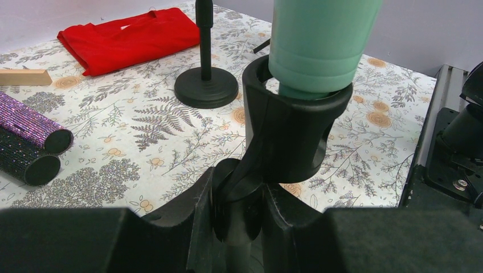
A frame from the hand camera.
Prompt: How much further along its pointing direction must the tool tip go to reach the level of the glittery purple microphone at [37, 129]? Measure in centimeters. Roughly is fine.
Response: About 11 cm, forward only.

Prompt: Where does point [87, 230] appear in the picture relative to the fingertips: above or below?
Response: Point [87, 230] appears below the fingertips in the picture.

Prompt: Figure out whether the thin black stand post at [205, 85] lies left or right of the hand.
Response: For the thin black stand post at [205, 85], it's left.

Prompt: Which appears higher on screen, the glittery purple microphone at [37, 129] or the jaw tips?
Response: In the frame, the glittery purple microphone at [37, 129] appears higher than the jaw tips.

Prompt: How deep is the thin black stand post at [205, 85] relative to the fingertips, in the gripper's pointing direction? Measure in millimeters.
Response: The thin black stand post at [205, 85] is 250 mm ahead.

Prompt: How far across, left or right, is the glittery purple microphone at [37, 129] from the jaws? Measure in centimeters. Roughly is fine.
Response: It's 25 cm left.

